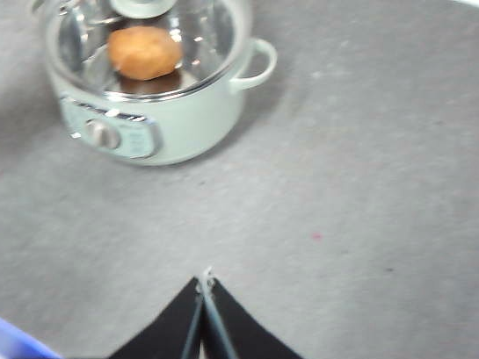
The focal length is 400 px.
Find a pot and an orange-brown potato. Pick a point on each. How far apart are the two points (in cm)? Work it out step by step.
Pot: at (182, 124), depth ≈ 44.1 cm
Orange-brown potato: at (145, 50), depth ≈ 48.4 cm
Gap across the image ≈ 11.0 cm
Depth gap = 48.4 - 44.1 = 4.3 cm
Distance = √(gap across the image² + depth gap²) = √(11.0² + 4.3²) = 11.8 cm
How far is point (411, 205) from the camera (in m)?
0.501
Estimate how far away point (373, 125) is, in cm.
55.8
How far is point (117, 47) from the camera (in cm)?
48.6
